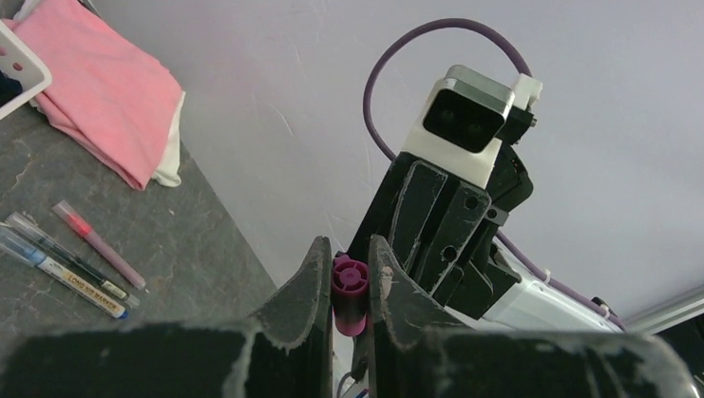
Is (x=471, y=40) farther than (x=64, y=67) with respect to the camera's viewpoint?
Yes

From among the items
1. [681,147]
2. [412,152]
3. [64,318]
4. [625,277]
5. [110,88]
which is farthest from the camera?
[625,277]

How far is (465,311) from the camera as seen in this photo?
1.169 feet

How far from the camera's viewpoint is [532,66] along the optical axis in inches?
26.55

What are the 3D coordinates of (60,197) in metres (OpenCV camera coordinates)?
(-0.292, -0.002, 0.412)

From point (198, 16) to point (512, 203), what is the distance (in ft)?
2.003

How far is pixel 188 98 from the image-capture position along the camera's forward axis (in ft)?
2.357

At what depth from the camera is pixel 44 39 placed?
1.500ft

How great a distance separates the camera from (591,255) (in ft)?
2.455

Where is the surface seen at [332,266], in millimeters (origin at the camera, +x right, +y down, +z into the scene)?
(-5, 18, 111)

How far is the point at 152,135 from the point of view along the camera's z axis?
55.9cm

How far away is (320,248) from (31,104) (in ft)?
1.487

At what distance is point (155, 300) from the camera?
0.462m

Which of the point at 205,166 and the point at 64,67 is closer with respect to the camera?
the point at 64,67

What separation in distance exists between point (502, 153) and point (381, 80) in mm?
428

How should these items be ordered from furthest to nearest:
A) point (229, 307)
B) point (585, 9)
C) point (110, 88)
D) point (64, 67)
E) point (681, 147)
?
point (681, 147)
point (585, 9)
point (229, 307)
point (110, 88)
point (64, 67)

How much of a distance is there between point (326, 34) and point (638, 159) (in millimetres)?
580

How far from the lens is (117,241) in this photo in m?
0.454

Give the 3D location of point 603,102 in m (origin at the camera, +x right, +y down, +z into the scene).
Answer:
(0.426, -0.164, 0.681)

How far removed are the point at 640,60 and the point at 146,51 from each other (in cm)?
83.0

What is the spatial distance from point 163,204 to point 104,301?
19.9 cm

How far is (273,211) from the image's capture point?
29.98 inches

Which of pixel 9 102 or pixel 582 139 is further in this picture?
pixel 582 139
